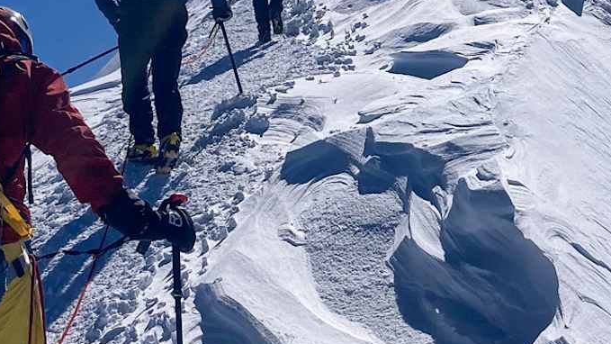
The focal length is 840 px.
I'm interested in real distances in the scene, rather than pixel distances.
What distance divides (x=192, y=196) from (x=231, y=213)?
57 cm

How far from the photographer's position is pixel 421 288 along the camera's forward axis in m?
5.23

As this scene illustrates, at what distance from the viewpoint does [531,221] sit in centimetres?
526

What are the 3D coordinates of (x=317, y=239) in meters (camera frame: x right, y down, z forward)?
(0.09, 0.46, 5.86)

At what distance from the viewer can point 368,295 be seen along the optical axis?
5258 mm

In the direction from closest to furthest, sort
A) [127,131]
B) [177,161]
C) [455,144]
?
[455,144] < [177,161] < [127,131]

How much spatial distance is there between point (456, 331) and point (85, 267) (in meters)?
2.78

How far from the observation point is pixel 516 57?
7.92m

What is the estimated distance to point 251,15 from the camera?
13170 millimetres

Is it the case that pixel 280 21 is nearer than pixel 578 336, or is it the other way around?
pixel 578 336

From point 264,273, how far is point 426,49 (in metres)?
3.82

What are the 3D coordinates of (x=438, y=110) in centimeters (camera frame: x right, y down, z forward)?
(111, -51, 689)

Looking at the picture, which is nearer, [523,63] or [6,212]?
[6,212]

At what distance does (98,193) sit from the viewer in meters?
3.22

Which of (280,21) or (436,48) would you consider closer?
(436,48)

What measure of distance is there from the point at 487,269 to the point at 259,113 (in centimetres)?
352

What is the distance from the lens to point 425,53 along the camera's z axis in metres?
8.35

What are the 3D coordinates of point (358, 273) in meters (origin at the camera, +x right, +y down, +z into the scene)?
(0.35, 0.65, 5.48)

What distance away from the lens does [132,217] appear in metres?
3.30

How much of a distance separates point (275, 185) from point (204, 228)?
2.29 feet

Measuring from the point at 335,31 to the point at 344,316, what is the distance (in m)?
6.17

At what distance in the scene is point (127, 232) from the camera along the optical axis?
332 centimetres

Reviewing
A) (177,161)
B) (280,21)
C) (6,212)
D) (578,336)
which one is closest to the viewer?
(6,212)
